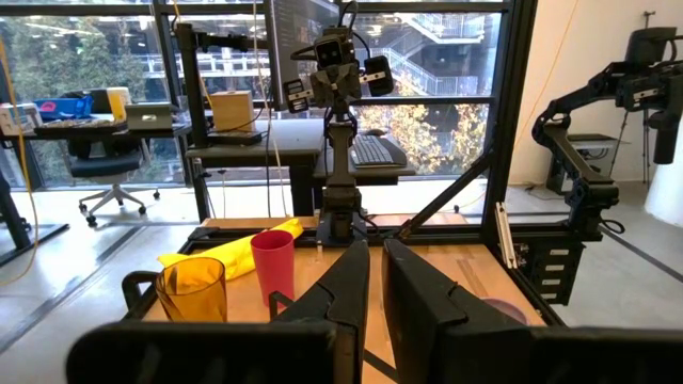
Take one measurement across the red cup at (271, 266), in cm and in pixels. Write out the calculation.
Real size ~ 6.5 cm
Edges: (256, 270), (292, 263)
Size in the image = sqrt((292 - 256)**2 + (270 - 263)**2) = 37 px
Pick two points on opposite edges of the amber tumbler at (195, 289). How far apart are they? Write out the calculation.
Real size ~ 8.8 cm
Edges: (156, 289), (224, 289)
Size in the image = 224 - 156 = 68 px
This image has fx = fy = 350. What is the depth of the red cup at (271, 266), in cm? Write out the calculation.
Depth = focal length * real size / size in the image = 350 * 6.5 / 37 = 61.5 cm
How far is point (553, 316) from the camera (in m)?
0.60
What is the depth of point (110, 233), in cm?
294.5
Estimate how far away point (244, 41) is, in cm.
120.4
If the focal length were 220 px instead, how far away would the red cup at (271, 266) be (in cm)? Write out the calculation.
Depth = focal length * real size / size in the image = 220 * 6.5 / 37 = 38.6 cm
